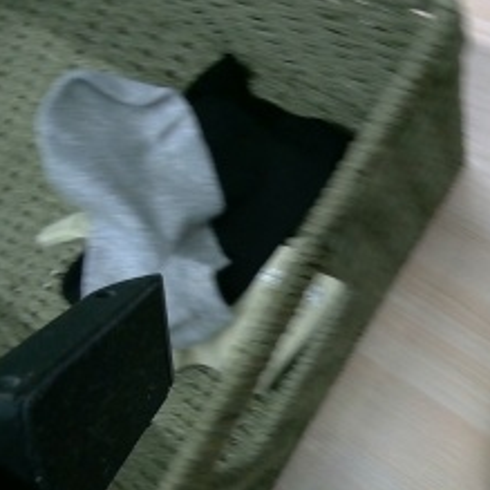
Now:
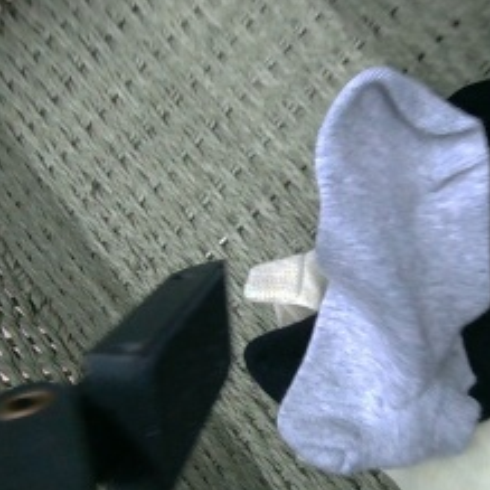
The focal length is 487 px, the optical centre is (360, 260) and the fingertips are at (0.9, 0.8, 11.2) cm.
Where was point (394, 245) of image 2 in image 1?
[114, 172]
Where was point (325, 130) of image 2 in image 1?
[45, 112]
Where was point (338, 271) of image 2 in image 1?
[81, 202]
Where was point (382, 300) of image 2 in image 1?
[117, 213]
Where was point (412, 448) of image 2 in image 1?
[173, 309]
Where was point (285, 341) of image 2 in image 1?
[76, 265]
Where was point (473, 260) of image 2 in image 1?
[198, 179]
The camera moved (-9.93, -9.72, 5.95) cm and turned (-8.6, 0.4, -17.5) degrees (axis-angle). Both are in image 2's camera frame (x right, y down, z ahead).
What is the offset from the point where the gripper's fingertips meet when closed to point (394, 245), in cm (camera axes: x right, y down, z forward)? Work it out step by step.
In image 1: (114, 172)
Lens distortion: small
Without the rotation = (114, 172) rotated by (8.6, -0.4, 17.5) degrees = (148, 19)
Parallax in x = 148 - 394 = -246 px
Pixels from centre = 148 - 360 = -212 px
Depth = (focal length * move right - pixels from centre * move ahead) / parallax = (487 * (-9.93) - (-212) * 5.95) / (-246) = (-4835.91 - (-1261.4)) / (-246) = -3574.51 / (-246) = 14.5 cm
Right of the camera = (x - centre x) * depth / focal length = (394 - 360) * 14.5 / 487 = 1.0 cm
Down from the camera = (y - centre y) * depth / focal length = (245 - 260) * 14.5 / 487 = -0.4 cm
Offset = (right, down, depth) - fingertips = (1.0, -0.4, 14.5) - (0.9, 0.8, 11.2) = (0.1, -1.2, 3.3) cm
Between the fingers? no
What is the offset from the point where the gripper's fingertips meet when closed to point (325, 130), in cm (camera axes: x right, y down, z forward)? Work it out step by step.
In image 1: (45, 112)
Lens distortion: small
Without the rotation = (45, 112) rotated by (8.6, -0.4, 17.5) degrees = (92, -71)
Parallax in x = 92 - 325 = -233 px
Pixels from centre = 92 - 360 = -268 px
Depth = (focal length * move right - pixels from centre * move ahead) / parallax = (487 * (-9.93) - (-268) * 5.95) / (-233) = (-4835.91 - (-1594.6)) / (-233) = -3241.31 / (-233) = 13.9 cm
Right of the camera = (x - centre x) * depth / focal length = (325 - 360) * 13.9 / 487 = -1.0 cm
Down from the camera = (y - centre y) * depth / focal length = (130 - 260) * 13.9 / 487 = -3.7 cm
Offset = (right, down, depth) - fingertips = (-1.0, -3.7, 13.9) - (0.9, 0.8, 11.2) = (-1.9, -4.5, 2.7) cm
Between the fingers? no
